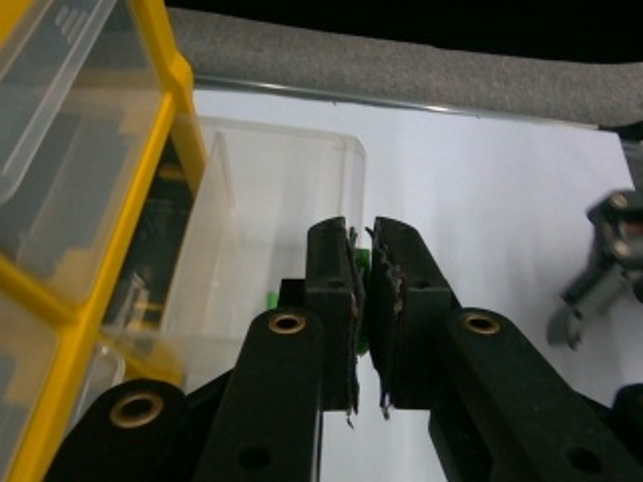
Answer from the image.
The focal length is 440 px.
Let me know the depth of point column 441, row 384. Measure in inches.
Looks like 3.0 inches.
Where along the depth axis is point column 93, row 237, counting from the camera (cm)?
Its depth is about 16.3 centimetres.
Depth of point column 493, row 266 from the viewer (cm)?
Somewhere near 31.4 centimetres.
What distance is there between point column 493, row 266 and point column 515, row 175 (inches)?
Just about 3.5 inches.
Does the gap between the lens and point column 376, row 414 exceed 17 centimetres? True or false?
true
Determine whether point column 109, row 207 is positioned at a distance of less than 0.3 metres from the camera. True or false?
true
